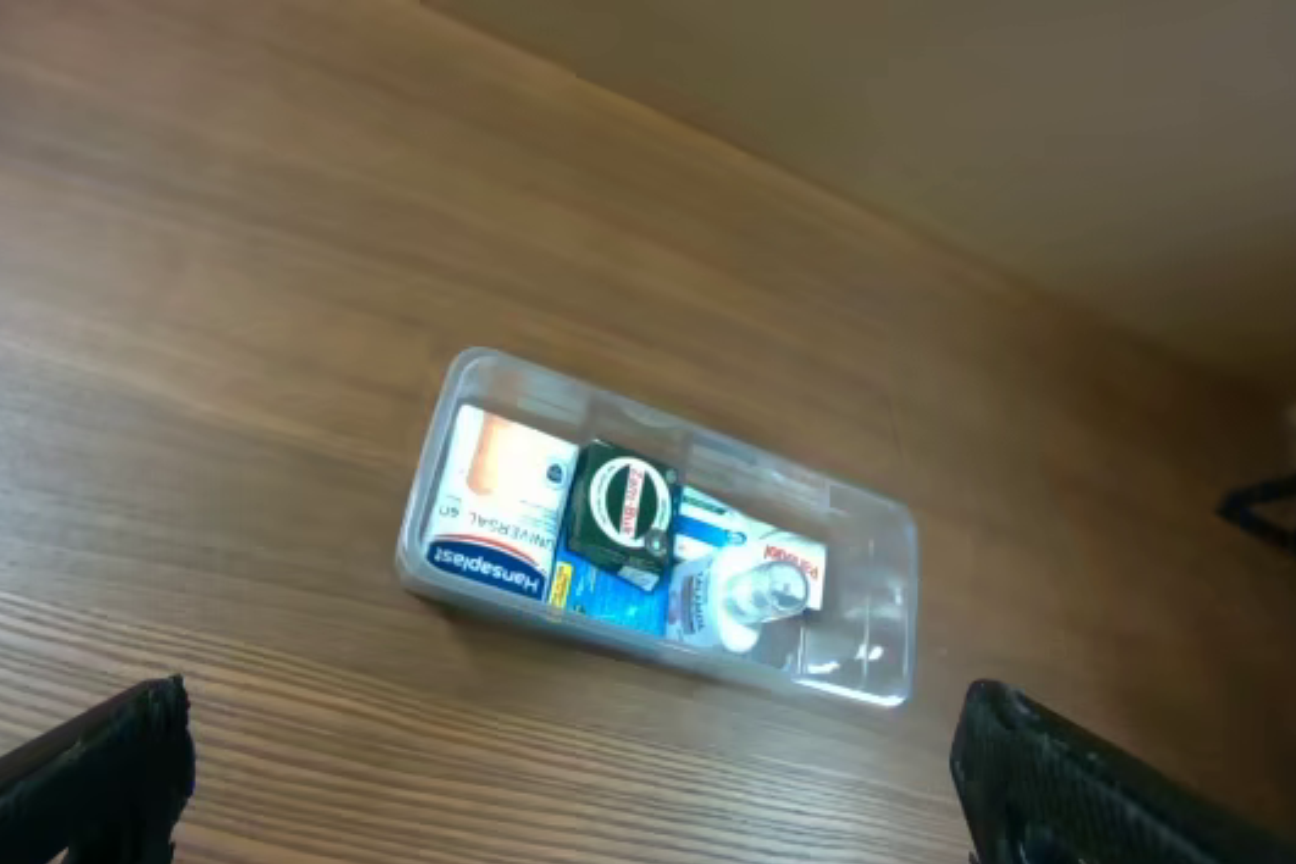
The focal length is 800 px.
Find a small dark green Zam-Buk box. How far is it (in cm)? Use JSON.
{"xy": [621, 508], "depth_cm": 48.1}
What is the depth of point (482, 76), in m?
0.63
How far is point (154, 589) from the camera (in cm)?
42.9
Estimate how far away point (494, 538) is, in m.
0.46
